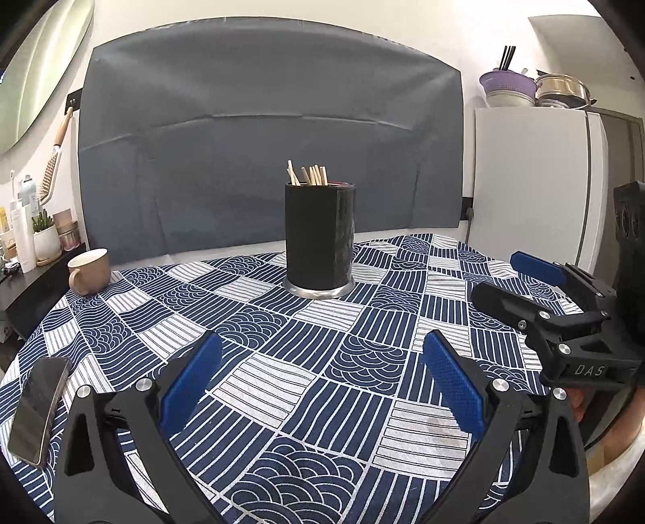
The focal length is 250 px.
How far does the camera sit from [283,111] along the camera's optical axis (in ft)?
1.612

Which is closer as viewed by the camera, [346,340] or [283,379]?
[283,379]

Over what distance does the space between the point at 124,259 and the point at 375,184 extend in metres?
0.679

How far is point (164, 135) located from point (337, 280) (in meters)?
0.481

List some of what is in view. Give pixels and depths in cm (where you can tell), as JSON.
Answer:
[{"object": "phone", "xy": [38, 409]}, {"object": "blue-and-white patterned tablecloth", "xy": [306, 363], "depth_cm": 23.5}, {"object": "white fridge", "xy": [532, 181]}, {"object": "black cylindrical holder", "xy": [319, 238], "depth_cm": 33.0}, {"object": "beige mug", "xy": [89, 270]}]

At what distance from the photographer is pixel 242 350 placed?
24.8cm

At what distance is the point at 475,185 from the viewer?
0.765 metres

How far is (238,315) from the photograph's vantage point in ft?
1.029

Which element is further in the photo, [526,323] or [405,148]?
[405,148]

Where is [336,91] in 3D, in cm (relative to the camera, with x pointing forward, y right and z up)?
(51.1, 3.9, 42.4)

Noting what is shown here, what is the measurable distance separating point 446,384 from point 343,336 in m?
0.196

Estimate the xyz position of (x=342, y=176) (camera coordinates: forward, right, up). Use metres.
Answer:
(0.600, 0.055, 0.217)

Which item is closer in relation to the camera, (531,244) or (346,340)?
(346,340)

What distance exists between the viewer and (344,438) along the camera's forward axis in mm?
154

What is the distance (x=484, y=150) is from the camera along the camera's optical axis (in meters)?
0.686

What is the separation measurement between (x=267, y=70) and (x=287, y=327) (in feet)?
1.800

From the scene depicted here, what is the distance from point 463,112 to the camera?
2.160ft

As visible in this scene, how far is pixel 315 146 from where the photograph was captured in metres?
0.548
